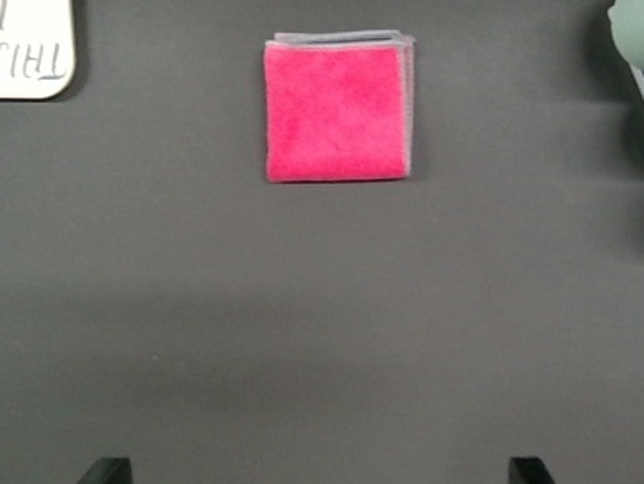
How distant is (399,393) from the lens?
0.589 meters

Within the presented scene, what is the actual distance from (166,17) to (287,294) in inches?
10.28

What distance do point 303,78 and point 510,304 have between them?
266 mm

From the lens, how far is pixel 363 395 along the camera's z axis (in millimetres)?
593

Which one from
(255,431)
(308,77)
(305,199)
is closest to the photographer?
(308,77)

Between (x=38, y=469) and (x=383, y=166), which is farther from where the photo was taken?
(x=38, y=469)

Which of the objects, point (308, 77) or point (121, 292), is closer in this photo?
point (308, 77)

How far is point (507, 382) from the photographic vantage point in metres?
0.576

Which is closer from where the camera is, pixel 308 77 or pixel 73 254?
pixel 308 77

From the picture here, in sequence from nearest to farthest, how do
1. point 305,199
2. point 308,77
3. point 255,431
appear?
point 308,77, point 305,199, point 255,431

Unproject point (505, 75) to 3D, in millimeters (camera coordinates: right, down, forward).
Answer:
(154, -139, 533)

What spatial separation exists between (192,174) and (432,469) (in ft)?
1.156

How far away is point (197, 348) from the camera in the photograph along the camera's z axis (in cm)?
60.2

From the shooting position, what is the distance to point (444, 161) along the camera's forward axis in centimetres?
55.0

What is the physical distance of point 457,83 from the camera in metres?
0.538

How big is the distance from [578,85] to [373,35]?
17.7 cm

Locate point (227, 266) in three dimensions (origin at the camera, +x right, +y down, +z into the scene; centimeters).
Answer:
(-8.5, 2.2, 58.6)

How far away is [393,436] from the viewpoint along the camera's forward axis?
0.596 metres

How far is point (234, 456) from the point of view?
61.6 centimetres

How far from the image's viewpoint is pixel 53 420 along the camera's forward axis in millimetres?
629

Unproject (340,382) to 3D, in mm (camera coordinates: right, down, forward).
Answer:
(17, 130, 593)

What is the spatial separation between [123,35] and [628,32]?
40.6 cm

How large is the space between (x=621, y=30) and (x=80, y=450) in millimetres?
603
